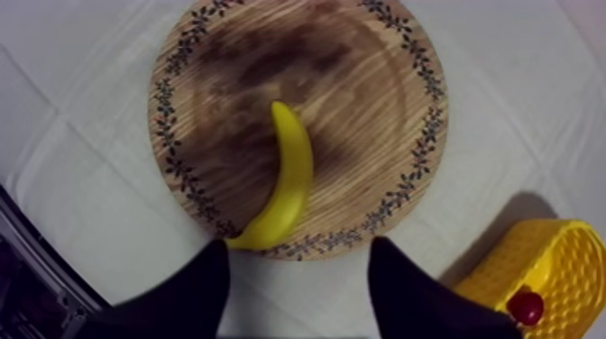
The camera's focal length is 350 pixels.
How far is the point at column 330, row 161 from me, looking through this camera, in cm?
34.4
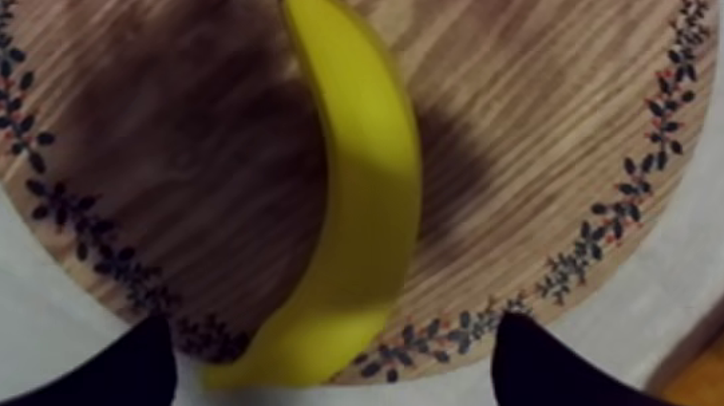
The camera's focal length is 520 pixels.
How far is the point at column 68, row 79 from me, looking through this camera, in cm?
15.9
